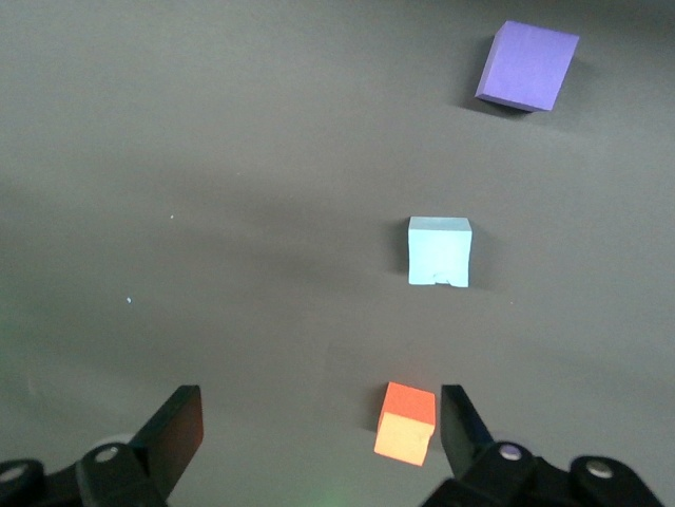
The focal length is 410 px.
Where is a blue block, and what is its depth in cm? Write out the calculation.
Location: (440, 251)
Opposite edges: (437, 284), (440, 218)
Apparent span = √((440 - 437)² + (284 - 218)²) = 66 px
Real span ≈ 7.1 cm
Distance from the camera = focal length · real span / apparent span = 410 · 7.1 / 66 = 44.1 cm
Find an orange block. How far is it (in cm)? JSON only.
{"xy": [406, 425], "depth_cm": 47.2}
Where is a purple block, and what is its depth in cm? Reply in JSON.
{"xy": [525, 66], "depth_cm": 34.6}
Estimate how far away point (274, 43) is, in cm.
43.4
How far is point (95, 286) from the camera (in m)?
0.575
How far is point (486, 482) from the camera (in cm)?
9.4
